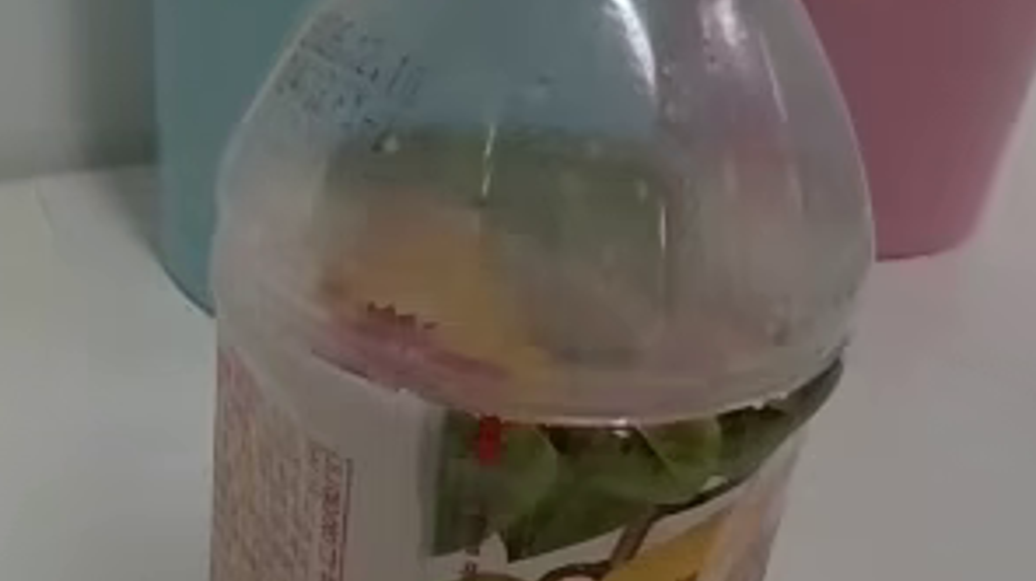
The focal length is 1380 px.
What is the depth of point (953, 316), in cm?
44.3
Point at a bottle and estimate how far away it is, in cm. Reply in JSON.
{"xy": [530, 302], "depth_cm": 12.0}
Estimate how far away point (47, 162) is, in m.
0.471
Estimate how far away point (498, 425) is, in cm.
12.3
